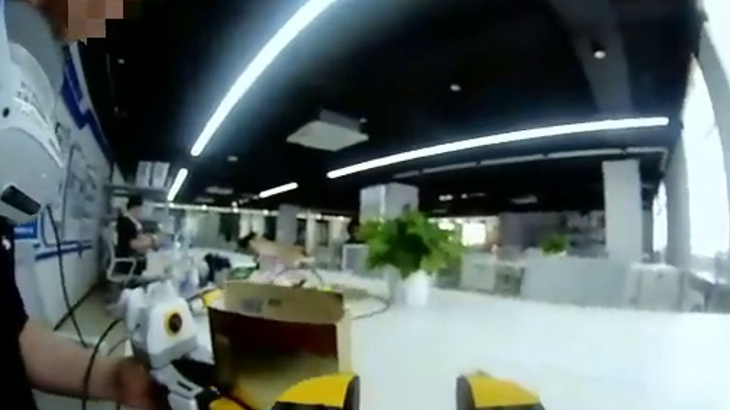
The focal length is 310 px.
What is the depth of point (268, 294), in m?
0.251
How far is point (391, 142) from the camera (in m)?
4.747
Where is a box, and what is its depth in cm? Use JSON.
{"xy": [278, 335], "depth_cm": 21.7}
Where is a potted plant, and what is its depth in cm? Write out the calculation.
Position in the image: (410, 245)
Edge pixels: (362, 225), (432, 273)
Size in the image = √((432 - 362)² + (273 - 225)²) = 85 px
Physical size ≈ 28.4 cm
Depth = focal length × physical size / size in the image = 310 × 28.4 / 85 = 103.6 cm
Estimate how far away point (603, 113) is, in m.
3.154
